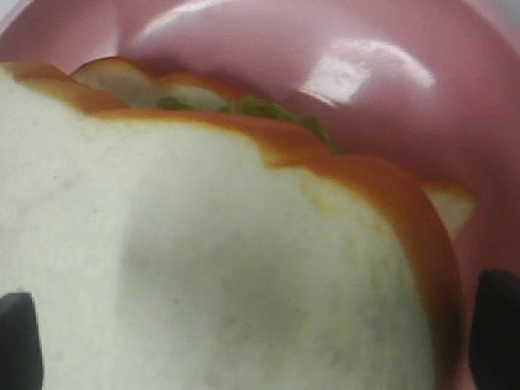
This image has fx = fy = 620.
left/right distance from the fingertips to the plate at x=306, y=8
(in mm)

Measured sideways from the fingers, the position of the plate at x=306, y=8 is 20mm right.

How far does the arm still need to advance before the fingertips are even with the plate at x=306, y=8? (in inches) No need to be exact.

Projected onto the approach axis, the distance from the fingertips to the plate at x=306, y=8 comes to 3in.

